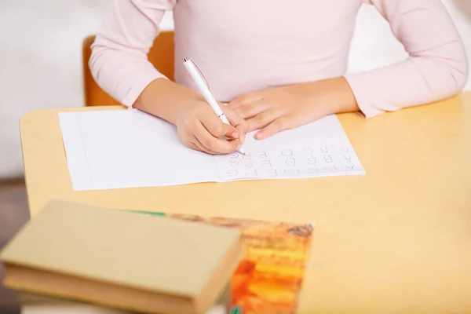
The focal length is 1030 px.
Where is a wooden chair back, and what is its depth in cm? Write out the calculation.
Position in the image: (154, 56)
Opposite edges: (83, 85), (173, 48)
Apparent size = √((173 − 83)² + (85 − 48)²) = 97 px
Real size ≈ 12.8 cm
Depth = focal length × real size / apparent size = 1030 × 12.8 / 97 = 135.9 cm
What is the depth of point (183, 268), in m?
0.807
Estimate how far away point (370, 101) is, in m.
1.138
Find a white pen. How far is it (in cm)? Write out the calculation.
Position in the image: (206, 93)
Opposite edges: (184, 58), (244, 154)
Apparent size = √((244 − 184)² + (154 − 58)²) = 113 px
Real size ≈ 11.4 cm
Depth = focal length × real size / apparent size = 1030 × 11.4 / 113 = 103.9 cm
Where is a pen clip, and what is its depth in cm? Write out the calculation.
Position in the image: (201, 74)
Opposite edges: (191, 59), (209, 88)
Apparent size = √((209 − 191)² + (88 − 59)²) = 34 px
Real size ≈ 4.1 cm
Depth = focal length × real size / apparent size = 1030 × 4.1 / 34 = 124.2 cm
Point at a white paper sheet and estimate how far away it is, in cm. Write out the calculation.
Position in the image: (179, 164)
Opposite edges: (66, 150), (358, 159)
Apparent size = √((358 − 66)² + (159 − 150)²) = 292 px
Real size ≈ 29.6 cm
Depth = focal length × real size / apparent size = 1030 × 29.6 / 292 = 104.4 cm
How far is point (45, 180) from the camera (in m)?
0.982
